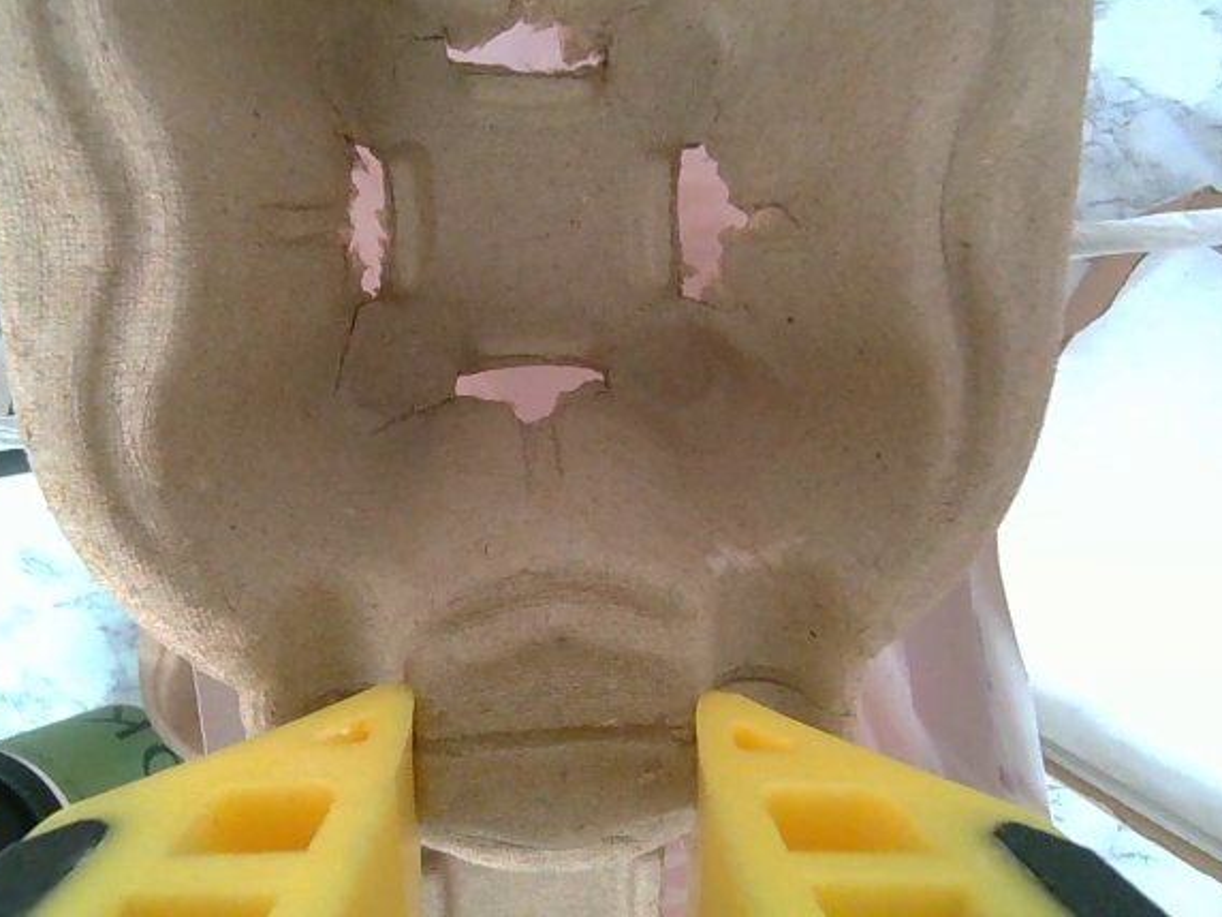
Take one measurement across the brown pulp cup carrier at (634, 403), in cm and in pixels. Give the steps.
Real size ≈ 10.0 cm
Endpoints: (18, 403), (1045, 403)
Size in the image = 1045 - 18 = 1027 px
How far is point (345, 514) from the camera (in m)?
0.09
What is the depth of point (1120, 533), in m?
0.33
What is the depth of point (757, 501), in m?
0.10
